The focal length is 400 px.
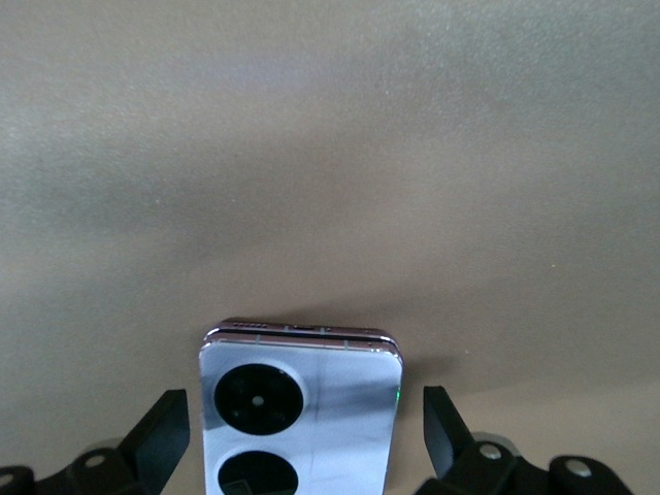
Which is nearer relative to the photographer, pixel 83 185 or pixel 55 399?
pixel 83 185

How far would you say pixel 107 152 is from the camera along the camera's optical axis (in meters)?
0.134

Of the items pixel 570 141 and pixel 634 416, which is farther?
pixel 634 416

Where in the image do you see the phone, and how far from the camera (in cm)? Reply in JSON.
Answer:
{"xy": [301, 413], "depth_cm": 14.6}

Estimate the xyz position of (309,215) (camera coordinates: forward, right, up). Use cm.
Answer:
(14.1, -0.8, 1.2)

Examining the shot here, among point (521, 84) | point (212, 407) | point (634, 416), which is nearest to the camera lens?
point (521, 84)

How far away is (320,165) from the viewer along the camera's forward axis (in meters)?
0.135

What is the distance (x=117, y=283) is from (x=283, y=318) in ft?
0.209

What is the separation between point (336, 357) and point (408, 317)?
0.033 meters

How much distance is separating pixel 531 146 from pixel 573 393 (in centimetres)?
10.6

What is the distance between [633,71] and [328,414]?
0.153 meters

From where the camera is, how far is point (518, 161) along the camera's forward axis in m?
0.134

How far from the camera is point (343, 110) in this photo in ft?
0.425

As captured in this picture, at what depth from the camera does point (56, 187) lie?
0.449 feet

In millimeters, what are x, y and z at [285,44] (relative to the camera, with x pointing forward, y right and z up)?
(123, -15, 63)

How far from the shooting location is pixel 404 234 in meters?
0.143

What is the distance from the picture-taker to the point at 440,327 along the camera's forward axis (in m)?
0.155

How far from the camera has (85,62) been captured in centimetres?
12.5
